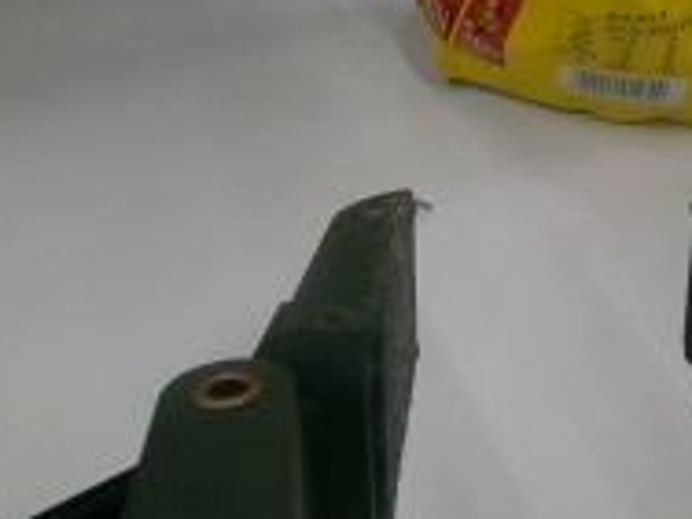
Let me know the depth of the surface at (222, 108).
Roughly 0.249 m.

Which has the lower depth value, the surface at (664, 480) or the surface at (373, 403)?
The surface at (373, 403) sits closer.

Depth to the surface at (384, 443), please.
It's about 0.078 m away.

